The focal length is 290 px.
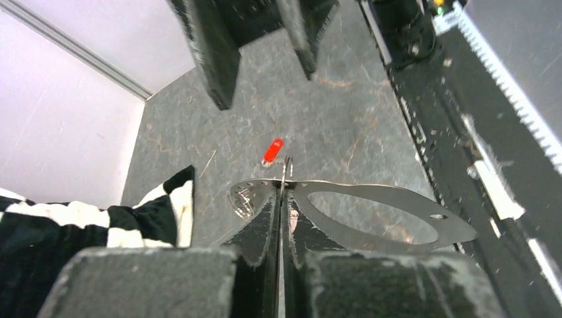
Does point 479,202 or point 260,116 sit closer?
point 479,202

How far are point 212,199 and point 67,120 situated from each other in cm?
48.7

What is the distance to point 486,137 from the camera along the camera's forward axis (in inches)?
13.32

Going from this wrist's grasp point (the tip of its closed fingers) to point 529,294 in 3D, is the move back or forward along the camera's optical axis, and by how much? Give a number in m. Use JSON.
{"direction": "forward", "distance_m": 0.114}

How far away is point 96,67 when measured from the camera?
2.753 ft

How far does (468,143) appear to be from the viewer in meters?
0.348

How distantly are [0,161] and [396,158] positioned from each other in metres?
0.770

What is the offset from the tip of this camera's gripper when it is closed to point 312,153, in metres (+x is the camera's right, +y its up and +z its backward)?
(0.046, 0.029, -0.322)

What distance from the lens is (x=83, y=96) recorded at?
2.577 feet

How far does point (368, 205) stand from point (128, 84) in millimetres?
862

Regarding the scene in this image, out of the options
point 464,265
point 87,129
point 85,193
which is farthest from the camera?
point 87,129

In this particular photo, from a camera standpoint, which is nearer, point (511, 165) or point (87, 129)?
point (511, 165)

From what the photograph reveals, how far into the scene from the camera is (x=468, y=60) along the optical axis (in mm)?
392

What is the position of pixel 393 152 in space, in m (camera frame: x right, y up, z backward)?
(0.150, 0.010, -0.396)

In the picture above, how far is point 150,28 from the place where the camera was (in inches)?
30.59

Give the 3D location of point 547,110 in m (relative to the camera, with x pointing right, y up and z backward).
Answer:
(0.293, 0.055, -0.317)

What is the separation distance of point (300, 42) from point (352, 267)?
9.6 cm

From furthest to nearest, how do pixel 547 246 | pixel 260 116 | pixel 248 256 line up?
pixel 260 116, pixel 547 246, pixel 248 256

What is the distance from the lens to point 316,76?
545 mm

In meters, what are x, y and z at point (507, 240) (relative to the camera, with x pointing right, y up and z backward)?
(0.227, -0.082, -0.289)

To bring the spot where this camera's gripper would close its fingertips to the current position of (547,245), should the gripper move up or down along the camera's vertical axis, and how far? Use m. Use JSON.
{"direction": "down", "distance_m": 0.063}

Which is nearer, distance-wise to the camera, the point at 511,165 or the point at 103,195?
the point at 511,165

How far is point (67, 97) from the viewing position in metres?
0.747

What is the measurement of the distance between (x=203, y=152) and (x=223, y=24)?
1.622 feet

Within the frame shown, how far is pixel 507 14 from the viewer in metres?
0.390

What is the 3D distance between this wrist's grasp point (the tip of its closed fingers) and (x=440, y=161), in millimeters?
287

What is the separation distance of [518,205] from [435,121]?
0.455 ft
